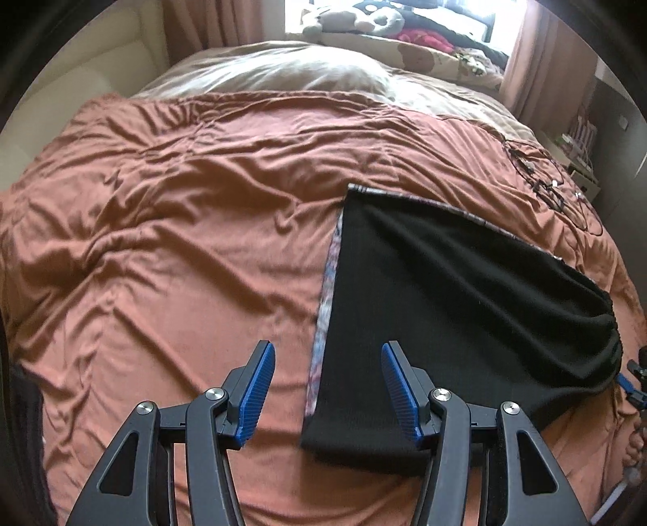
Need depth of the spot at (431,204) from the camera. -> about 29.6 cm
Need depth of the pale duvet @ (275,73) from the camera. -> about 48.2 cm
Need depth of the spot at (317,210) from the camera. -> about 30.6 cm
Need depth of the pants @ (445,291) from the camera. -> about 24.4 cm
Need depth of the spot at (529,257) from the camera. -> about 25.9 cm
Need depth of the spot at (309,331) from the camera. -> about 23.5 cm
